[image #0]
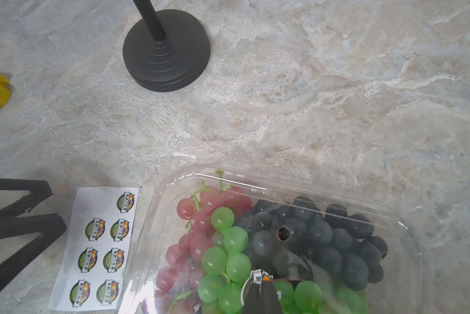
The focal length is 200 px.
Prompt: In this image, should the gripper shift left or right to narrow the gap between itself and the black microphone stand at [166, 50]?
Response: left

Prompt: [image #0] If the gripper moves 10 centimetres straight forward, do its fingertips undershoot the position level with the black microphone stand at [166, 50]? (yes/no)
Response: yes

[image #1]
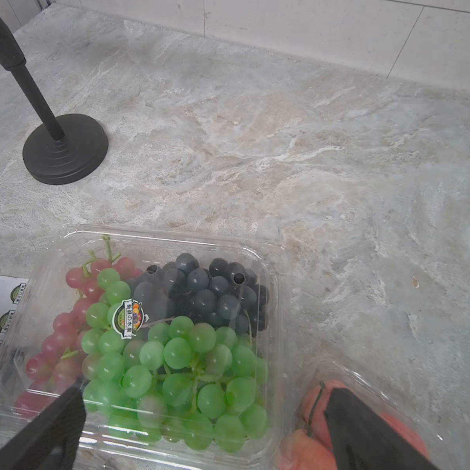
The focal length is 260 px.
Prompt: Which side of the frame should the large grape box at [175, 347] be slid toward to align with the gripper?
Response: right

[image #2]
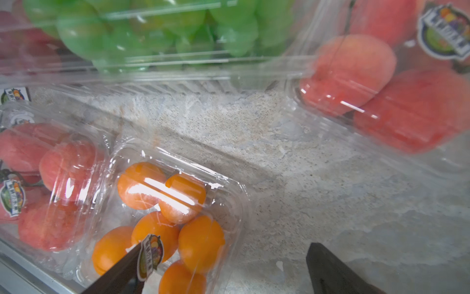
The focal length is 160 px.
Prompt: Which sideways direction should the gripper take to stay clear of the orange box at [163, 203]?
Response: right

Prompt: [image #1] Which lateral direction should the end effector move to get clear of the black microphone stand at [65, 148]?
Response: right

